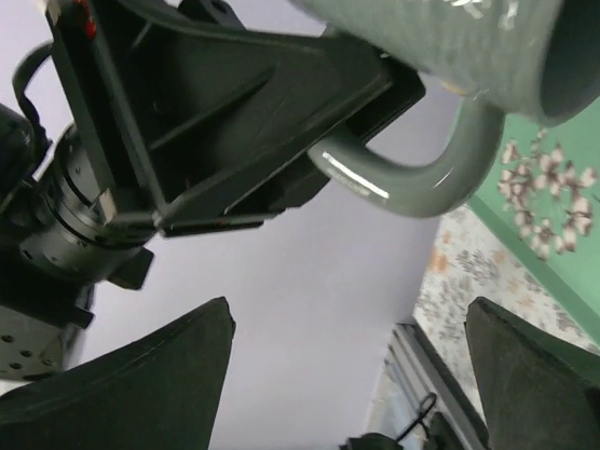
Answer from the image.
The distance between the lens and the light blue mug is 8.1 centimetres.
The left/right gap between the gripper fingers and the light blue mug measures 3.2 centimetres to the right.
